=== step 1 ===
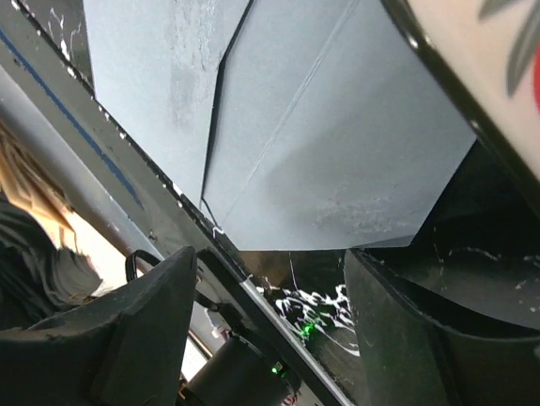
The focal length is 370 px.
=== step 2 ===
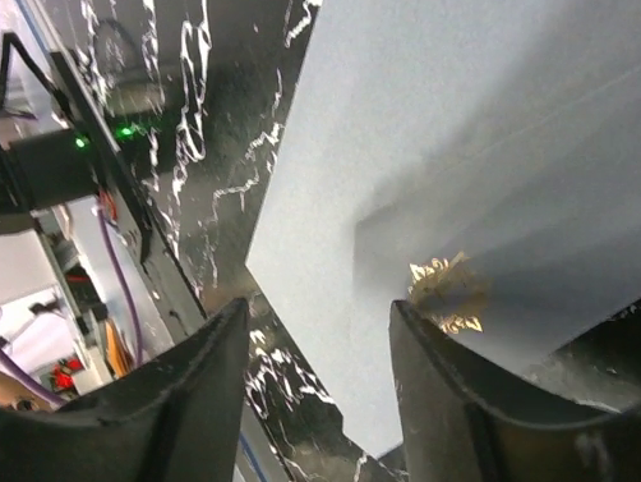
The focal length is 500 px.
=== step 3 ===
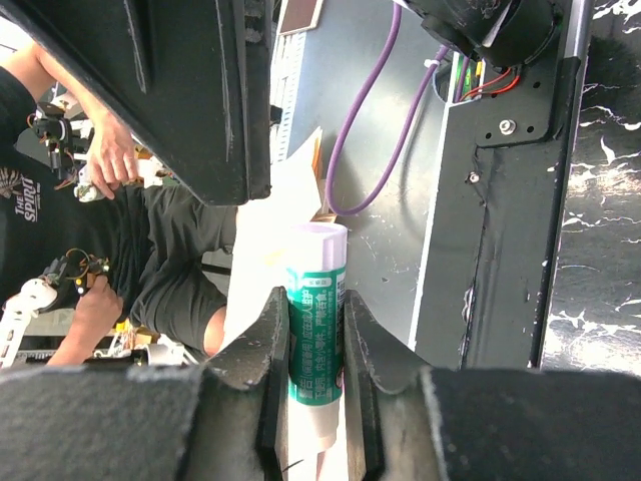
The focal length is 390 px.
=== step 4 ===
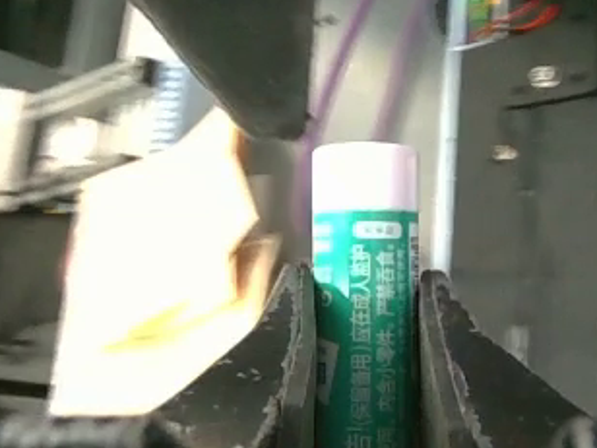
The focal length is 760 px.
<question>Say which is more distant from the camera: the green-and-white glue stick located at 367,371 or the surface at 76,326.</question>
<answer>The surface at 76,326.</answer>
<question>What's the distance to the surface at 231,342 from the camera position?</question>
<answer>590 mm.</answer>
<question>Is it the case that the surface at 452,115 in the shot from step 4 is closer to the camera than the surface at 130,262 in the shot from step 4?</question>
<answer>Yes.</answer>
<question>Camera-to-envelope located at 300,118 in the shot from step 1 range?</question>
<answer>123 mm.</answer>
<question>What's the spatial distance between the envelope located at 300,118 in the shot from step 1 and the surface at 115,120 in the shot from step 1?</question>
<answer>155 mm.</answer>
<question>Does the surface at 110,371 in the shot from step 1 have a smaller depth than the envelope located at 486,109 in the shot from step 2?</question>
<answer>Yes.</answer>
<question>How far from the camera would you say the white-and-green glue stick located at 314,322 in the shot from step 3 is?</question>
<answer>123 mm.</answer>
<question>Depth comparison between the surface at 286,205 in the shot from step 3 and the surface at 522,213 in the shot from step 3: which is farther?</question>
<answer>The surface at 286,205 in the shot from step 3.</answer>
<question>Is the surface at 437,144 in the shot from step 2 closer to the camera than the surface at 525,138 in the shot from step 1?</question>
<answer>No.</answer>
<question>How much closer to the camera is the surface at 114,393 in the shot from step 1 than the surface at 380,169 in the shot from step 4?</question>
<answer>57 mm.</answer>
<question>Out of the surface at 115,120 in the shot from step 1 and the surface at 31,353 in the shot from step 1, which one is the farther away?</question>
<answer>The surface at 115,120 in the shot from step 1.</answer>
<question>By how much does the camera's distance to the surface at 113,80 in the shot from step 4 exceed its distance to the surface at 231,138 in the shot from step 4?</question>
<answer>187 mm.</answer>
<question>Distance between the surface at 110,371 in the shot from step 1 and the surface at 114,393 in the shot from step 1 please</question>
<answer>5 mm.</answer>
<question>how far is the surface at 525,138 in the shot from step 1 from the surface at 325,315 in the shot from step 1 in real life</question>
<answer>154 mm.</answer>
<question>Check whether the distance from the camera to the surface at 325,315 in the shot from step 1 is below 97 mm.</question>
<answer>No.</answer>
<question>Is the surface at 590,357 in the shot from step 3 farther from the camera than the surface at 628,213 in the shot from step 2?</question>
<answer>Yes.</answer>
